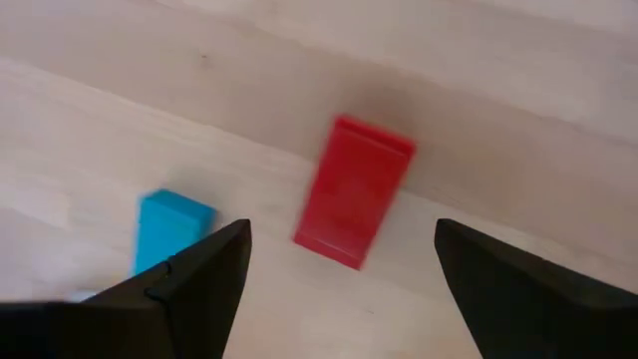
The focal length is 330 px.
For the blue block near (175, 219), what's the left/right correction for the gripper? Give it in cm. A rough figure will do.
Left: 8 centimeters.

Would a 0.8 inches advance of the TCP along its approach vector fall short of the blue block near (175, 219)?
Yes.

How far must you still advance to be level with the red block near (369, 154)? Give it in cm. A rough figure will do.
Approximately 3 centimeters.

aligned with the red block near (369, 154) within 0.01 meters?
No.

